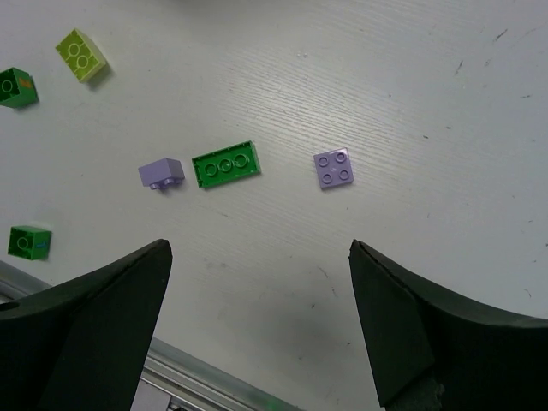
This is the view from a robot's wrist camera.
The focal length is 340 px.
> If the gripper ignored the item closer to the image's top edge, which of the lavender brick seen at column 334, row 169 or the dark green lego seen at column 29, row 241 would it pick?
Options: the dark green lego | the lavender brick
the dark green lego
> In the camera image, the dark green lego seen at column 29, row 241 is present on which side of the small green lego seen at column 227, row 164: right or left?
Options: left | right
left
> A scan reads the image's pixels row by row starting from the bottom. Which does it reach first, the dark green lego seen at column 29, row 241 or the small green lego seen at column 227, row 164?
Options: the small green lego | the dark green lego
the dark green lego
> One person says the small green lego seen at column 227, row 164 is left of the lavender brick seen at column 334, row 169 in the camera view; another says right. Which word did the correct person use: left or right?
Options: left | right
left
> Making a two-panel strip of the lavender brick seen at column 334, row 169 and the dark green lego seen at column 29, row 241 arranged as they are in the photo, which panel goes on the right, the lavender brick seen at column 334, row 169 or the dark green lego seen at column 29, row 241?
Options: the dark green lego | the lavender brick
the lavender brick
